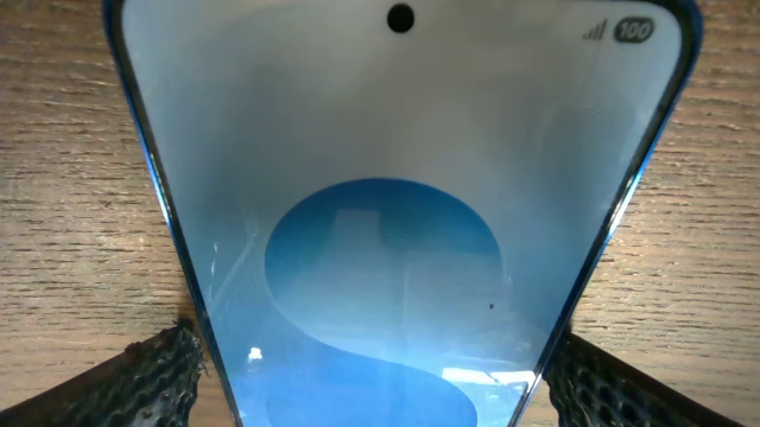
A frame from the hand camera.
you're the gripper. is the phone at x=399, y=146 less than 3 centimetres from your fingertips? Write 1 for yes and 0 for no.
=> 0
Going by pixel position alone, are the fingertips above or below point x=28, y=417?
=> above
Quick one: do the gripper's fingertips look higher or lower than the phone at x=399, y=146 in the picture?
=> lower
